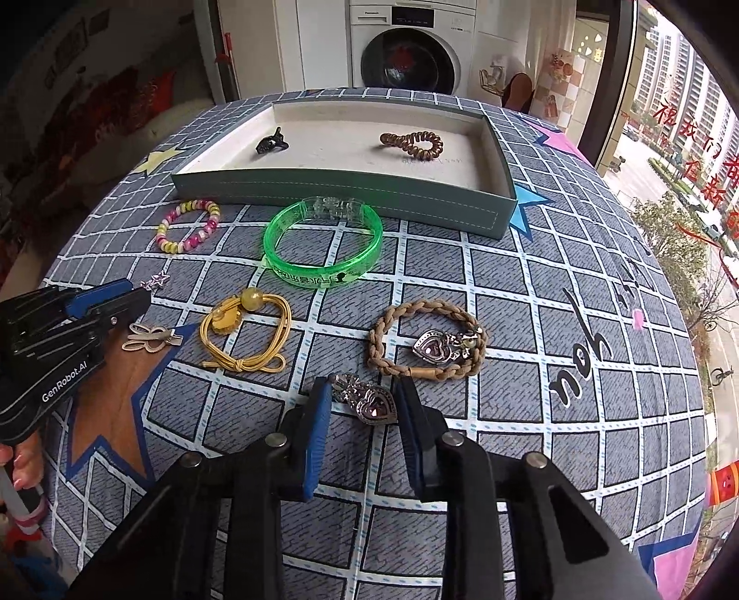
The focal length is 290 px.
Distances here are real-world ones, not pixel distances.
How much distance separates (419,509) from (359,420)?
0.05 meters

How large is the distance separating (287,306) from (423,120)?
301 millimetres

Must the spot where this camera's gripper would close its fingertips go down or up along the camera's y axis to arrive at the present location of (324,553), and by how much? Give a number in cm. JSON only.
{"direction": "down", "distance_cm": 6.6}

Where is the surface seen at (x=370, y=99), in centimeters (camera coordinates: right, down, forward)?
(1.1, -27.2, 28.3)

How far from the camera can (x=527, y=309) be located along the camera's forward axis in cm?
15.1

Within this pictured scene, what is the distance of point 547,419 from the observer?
4.55 inches

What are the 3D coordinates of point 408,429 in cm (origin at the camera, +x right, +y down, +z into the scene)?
(1.6, 3.8, 8.8)

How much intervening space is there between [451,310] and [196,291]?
0.16 meters

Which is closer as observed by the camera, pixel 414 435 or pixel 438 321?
pixel 414 435

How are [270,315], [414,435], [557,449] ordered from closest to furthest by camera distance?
[414,435] → [557,449] → [270,315]

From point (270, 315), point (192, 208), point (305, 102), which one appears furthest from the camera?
point (305, 102)

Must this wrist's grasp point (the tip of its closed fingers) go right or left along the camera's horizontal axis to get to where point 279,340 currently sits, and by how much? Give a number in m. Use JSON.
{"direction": "left", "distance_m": 0.043}

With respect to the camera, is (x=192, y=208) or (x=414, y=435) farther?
(x=192, y=208)

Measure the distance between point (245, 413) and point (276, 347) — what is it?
3.6 cm

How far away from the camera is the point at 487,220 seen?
17.2 centimetres

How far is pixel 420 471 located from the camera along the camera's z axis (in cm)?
6.9

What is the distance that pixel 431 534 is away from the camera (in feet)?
0.31

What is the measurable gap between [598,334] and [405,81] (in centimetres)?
140.5

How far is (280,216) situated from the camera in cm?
18.1

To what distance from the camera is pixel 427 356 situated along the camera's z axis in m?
0.13

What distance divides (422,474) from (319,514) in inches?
2.48

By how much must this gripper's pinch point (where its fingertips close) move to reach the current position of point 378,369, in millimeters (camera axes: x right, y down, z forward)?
(7, -10, 6)

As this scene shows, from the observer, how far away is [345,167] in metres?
0.23

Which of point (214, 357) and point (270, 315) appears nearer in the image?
point (214, 357)

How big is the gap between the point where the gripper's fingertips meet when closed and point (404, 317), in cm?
4.7

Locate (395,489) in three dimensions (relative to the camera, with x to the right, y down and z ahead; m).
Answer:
(0.015, 0.075, 0.105)

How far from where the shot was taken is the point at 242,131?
27.3 cm
